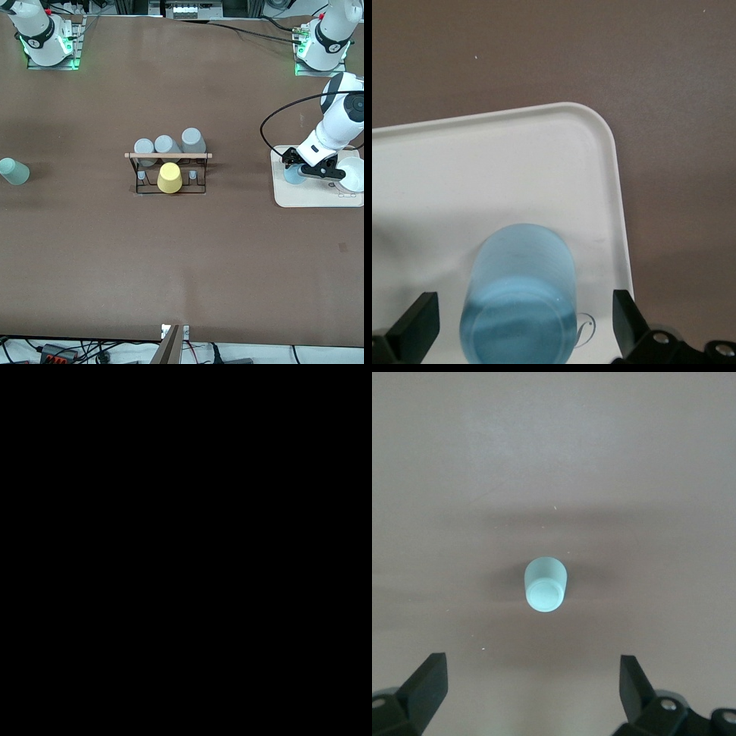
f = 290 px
Input: Which one is closer to the lens, the spot at (393,61) or the light blue cup at pixel (519,299), in this image?
Output: The light blue cup at pixel (519,299) is closer to the camera.
Input: From the camera, how far is the spot at (464,231) (metres)?
Output: Close to 0.210 m.
Input: Find the distance between the spot at (494,189) and the camera. Give it in metres.
Output: Somewhere near 0.210 m.
Input: Compute the depth of the spot at (443,323) in camera coordinates. Give it in metres.
Output: Depth: 0.211 m.
Input: Along the viewing direction, how far away is the spot at (483,90) (metres)?
Output: Approximately 0.208 m.
